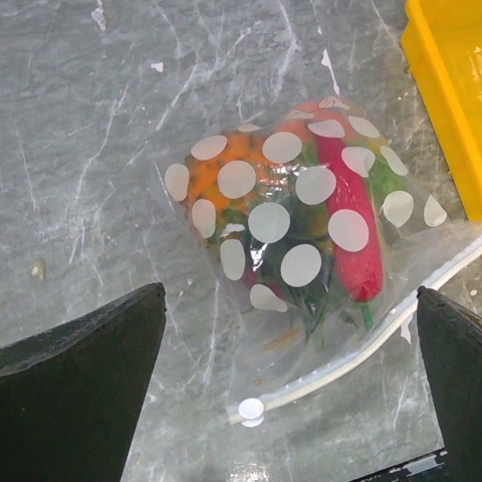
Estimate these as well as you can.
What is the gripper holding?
Nothing.
Measure the gap from the fingertips to the zip-top bag near (294, 231).
14.7 centimetres
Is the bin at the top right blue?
No, it's yellow.
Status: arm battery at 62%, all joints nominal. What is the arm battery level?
The arm battery is at 62%.
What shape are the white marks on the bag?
The white marks are round dots.
